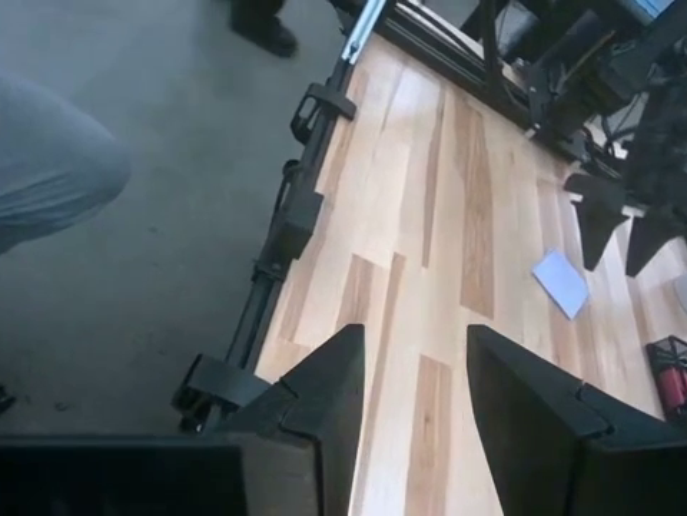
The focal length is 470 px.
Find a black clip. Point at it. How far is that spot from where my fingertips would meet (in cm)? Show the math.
Where the fingertips would meet: pixel (417, 339), depth ~ 10.9 cm
Black clip: pixel (321, 93), depth ~ 54.0 cm
Forward = object depth - fingertip depth = 54.0 - 10.9 = 43.1 cm
Right of the fingertips ~ -7.0 cm
Down from the fingertips ~ -21.2 cm
Straight-line distance = sqrt(forward**2 + right**2 + down**2) = sqrt(43.1**2 + (-7.0)**2 + (-21.2)**2) = 48.5 cm
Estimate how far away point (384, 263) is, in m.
0.468
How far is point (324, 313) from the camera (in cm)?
40.0
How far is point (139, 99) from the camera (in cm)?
148.6
